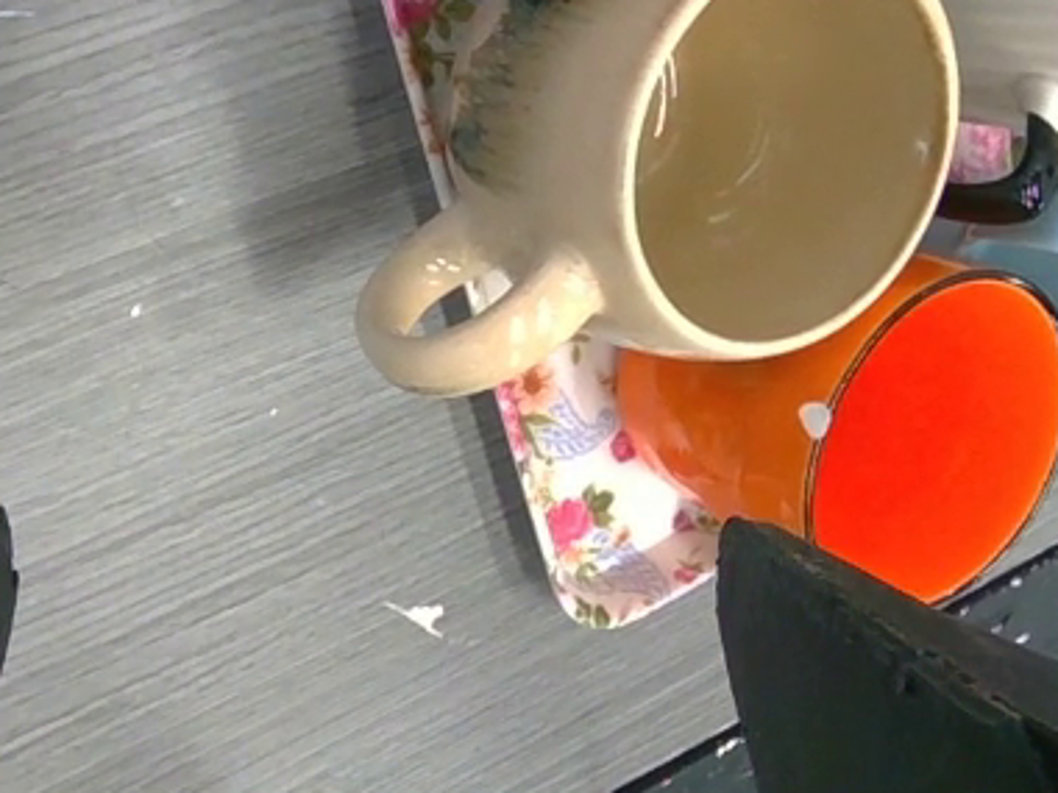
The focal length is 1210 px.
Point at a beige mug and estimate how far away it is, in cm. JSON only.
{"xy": [705, 98], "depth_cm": 29.3}
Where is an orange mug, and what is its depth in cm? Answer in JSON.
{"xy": [878, 441], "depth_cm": 27.8}
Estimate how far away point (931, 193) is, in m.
0.255
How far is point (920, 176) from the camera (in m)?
0.256
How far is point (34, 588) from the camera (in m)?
0.300
